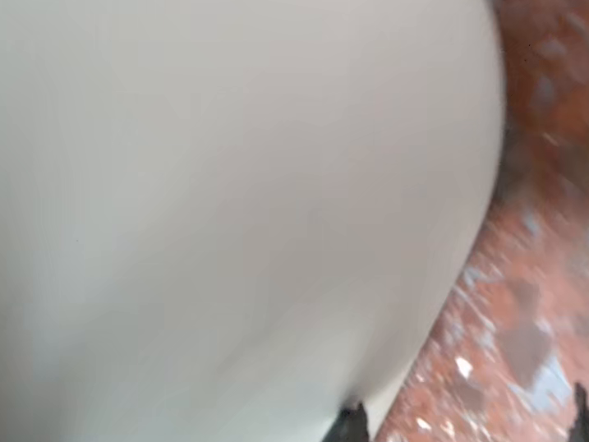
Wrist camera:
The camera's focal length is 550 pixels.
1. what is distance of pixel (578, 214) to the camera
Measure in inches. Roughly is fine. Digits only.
4
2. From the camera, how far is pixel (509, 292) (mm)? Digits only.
120
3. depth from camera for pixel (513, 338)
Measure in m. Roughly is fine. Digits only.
0.12
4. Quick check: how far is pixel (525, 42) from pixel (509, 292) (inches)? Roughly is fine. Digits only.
2
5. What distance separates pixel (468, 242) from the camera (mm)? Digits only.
124
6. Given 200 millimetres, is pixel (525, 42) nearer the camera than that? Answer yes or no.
Yes.
